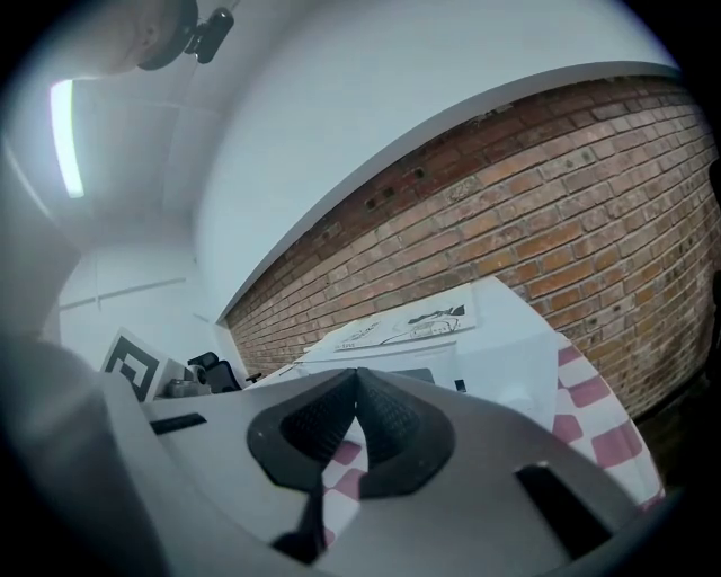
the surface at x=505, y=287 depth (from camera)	0.241 m
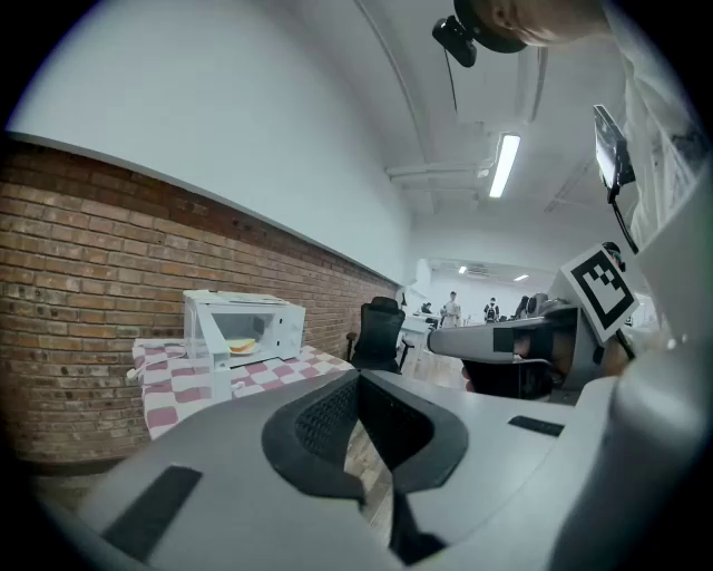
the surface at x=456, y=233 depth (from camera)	3.012 m
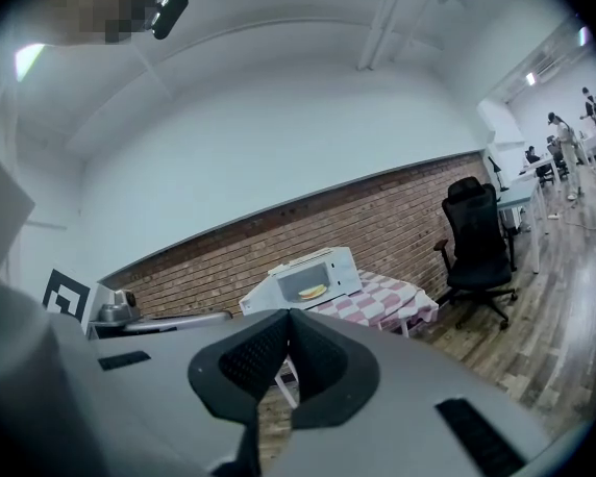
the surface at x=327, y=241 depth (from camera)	1.222 m
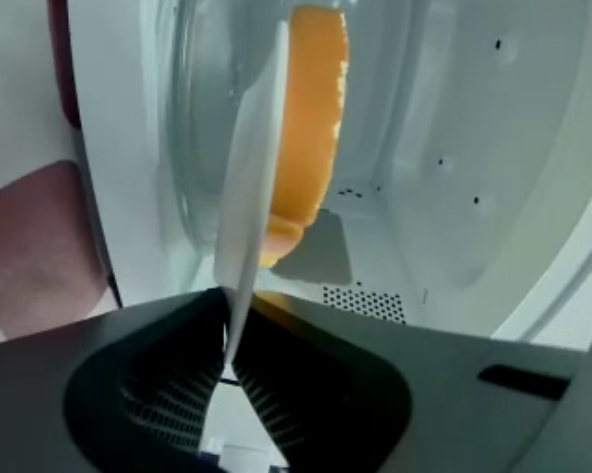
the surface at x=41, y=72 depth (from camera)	0.056 m
